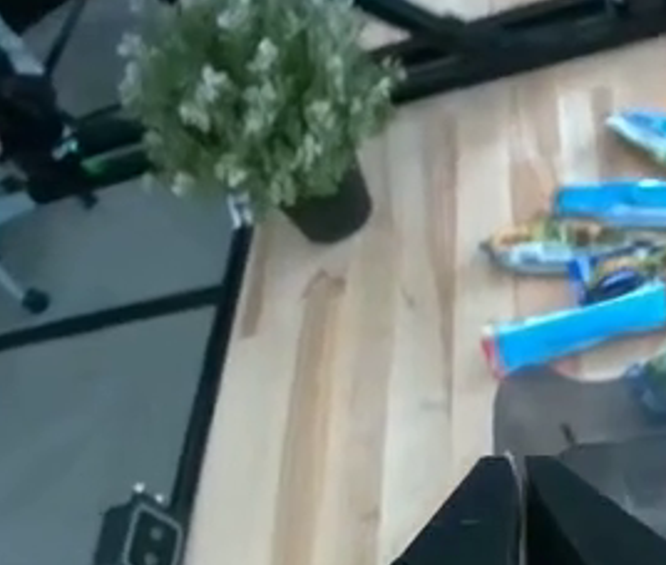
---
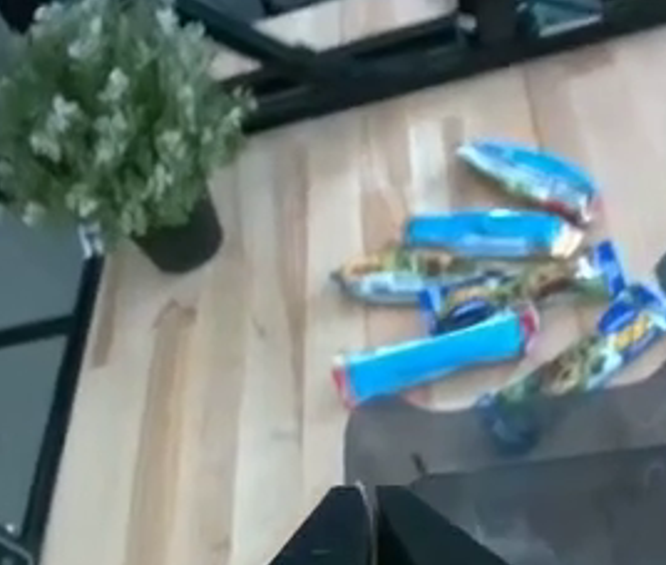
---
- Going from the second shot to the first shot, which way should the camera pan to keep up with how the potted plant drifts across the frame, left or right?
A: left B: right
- B
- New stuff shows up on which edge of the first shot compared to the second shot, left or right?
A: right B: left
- B
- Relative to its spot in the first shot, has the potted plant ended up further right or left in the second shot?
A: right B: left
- B
